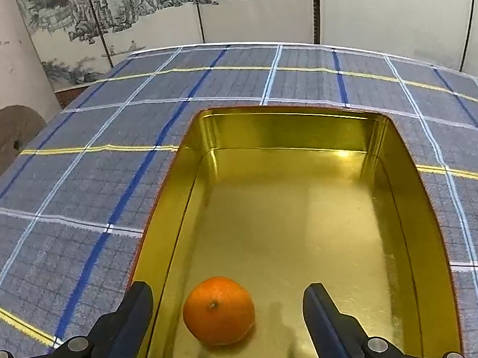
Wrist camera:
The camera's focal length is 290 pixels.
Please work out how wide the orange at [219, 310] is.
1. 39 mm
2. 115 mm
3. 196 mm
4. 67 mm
1.
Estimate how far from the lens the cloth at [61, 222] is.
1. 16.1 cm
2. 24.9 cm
2.
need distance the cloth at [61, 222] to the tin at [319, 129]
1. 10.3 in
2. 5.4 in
1.
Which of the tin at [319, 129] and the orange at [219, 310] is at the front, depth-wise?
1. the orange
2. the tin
1.
